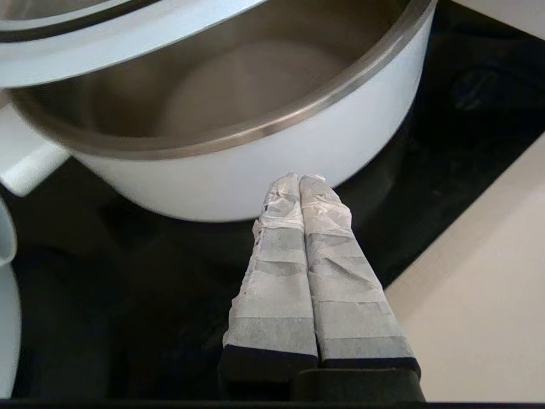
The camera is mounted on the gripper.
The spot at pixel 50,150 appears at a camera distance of 0.257 meters.
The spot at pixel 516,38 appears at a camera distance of 0.341 meters.
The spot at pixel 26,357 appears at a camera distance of 0.280 meters.
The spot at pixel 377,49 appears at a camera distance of 0.191 meters.
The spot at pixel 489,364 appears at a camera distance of 0.231 meters.
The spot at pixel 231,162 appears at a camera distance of 0.205 meters.
